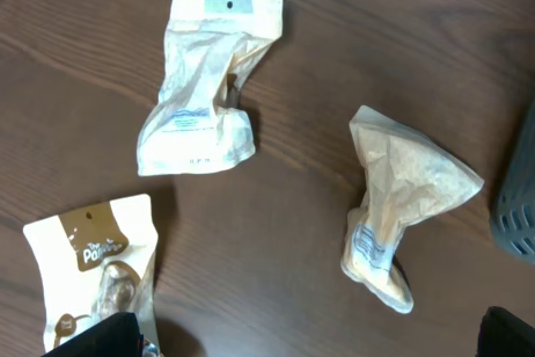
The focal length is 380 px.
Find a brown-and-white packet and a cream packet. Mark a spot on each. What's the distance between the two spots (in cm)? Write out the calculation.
Brown-and-white packet: pixel (96, 276), depth ~ 38.9 cm
Cream packet: pixel (202, 90), depth ~ 38.6 cm
Offset across the image ~ 22.1 cm
Depth offset = 38.9 - 38.6 = 0.3 cm
Straight-line distance = sqrt(offset across the image**2 + depth offset**2) = sqrt(22.1**2 + 0.3**2) = 22.1 cm
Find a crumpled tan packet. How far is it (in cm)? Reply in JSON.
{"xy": [398, 212], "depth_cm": 36.4}
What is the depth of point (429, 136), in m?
0.435
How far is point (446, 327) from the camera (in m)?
0.387
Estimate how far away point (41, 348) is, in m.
0.387
